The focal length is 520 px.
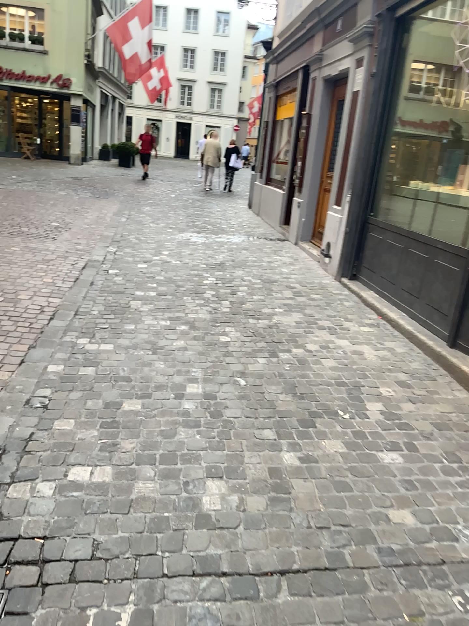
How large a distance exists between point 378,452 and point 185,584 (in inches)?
48.3

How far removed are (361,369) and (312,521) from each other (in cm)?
165

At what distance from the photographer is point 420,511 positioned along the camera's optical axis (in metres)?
2.15

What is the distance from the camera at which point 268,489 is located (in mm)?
2223

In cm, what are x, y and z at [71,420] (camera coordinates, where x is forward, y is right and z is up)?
(262, -82, -58)

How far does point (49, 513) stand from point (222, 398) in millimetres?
1218

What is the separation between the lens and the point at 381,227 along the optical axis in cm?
484

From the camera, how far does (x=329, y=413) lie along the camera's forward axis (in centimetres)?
291

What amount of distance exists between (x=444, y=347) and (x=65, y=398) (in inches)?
106

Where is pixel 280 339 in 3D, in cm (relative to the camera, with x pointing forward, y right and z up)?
(393, 36, -25)

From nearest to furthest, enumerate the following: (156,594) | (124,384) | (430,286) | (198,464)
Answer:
(156,594), (198,464), (124,384), (430,286)

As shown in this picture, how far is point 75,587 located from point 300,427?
139 centimetres

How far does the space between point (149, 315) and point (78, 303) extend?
635 millimetres

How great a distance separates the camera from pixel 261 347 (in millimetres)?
3768

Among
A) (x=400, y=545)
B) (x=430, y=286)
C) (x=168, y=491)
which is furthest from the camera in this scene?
(x=430, y=286)

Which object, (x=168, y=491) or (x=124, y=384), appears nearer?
(x=168, y=491)

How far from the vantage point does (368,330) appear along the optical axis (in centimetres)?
428

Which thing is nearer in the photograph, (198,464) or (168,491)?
(168,491)

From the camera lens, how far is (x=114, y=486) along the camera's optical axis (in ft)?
7.06

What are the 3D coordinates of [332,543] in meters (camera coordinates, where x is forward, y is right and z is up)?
(1.93, 0.37, -0.88)

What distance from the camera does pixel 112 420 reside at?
2.65 m

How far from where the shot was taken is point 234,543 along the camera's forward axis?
1907 millimetres

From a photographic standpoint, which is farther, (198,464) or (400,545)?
(198,464)
